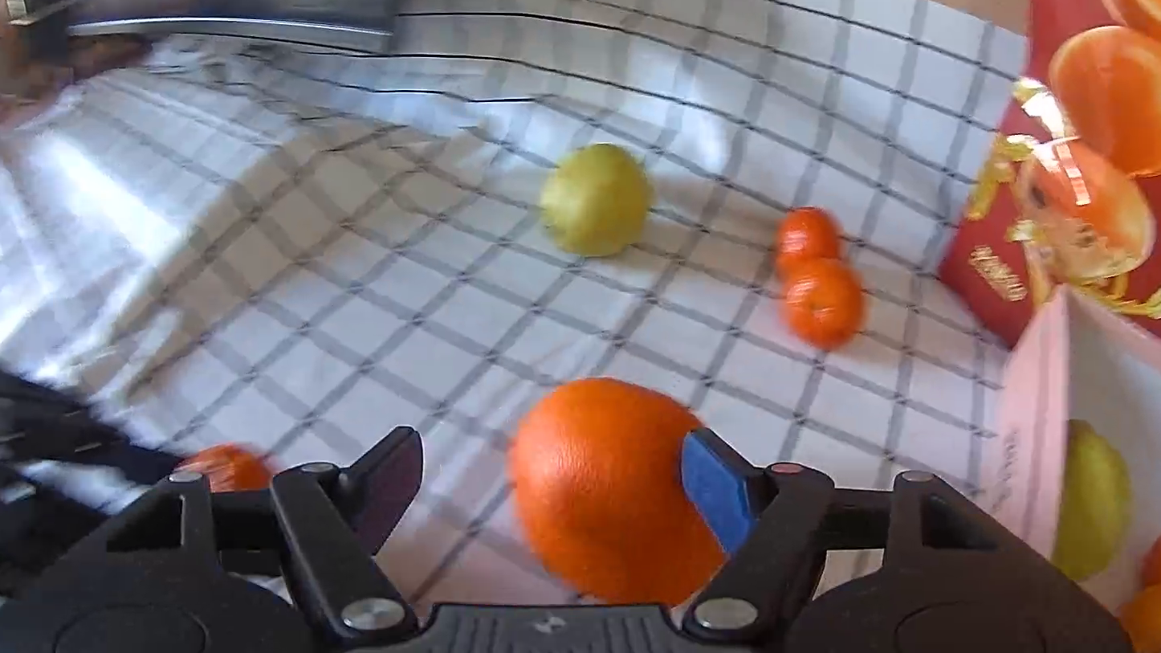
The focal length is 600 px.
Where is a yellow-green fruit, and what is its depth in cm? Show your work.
Position in the image: (598, 196)
Edge pixels: (546, 226), (646, 176)
Apparent span = sqrt((646 - 546)^2 + (226 - 176)^2) = 112 px
True span: about 6.0 cm
Distance = focal length * true span / apparent span = 600 * 6.0 / 112 = 32.1 cm
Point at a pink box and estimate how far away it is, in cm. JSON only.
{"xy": [1053, 385], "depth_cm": 18.3}
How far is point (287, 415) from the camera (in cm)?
25.4
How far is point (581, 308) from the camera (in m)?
0.308
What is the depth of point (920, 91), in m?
0.313
